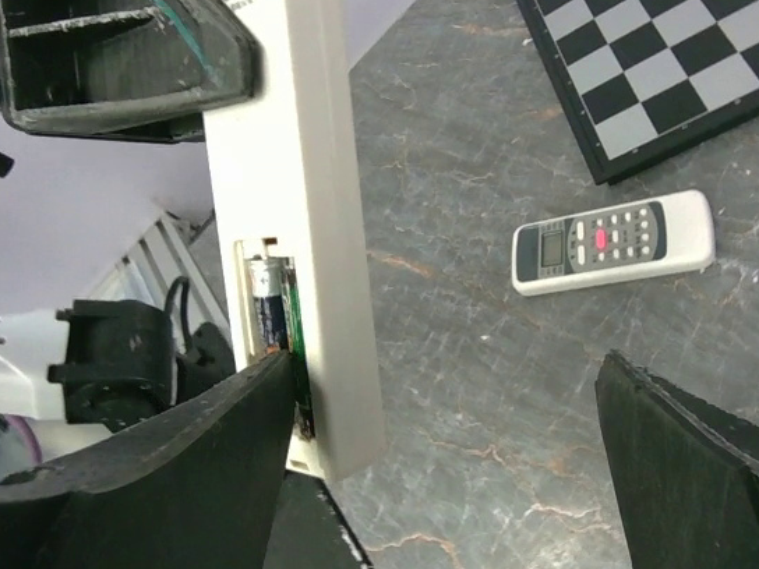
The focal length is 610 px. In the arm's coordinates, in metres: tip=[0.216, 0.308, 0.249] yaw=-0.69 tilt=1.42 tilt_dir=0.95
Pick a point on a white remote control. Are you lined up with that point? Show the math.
White remote control: at (641, 239)
Going straight down, the gripper lands at: (644, 513)
Gap right in the picture: about 0.028 m
Gap up in the picture: about 0.164 m
Picture right, in the arm's axes = (cos(yaw), sin(yaw)) = (cos(-0.69), sin(-0.69)) = (0.771, -0.637)
Picture up, in the arm's axes = (-sin(yaw), cos(yaw)) = (0.637, 0.771)
Move = gap right * picture right + gap up * picture up = 0.028 * (0.771, -0.637) + 0.164 * (0.637, 0.771) = (0.126, 0.109) m
New position = tip + move = (0.216, 0.308) + (0.126, 0.109) = (0.342, 0.417) m
Length of the move = sqrt(0.126^2 + 0.109^2) = 0.167 m
Lined up (within 0.02 m)? 0.167 >= 0.02, so no
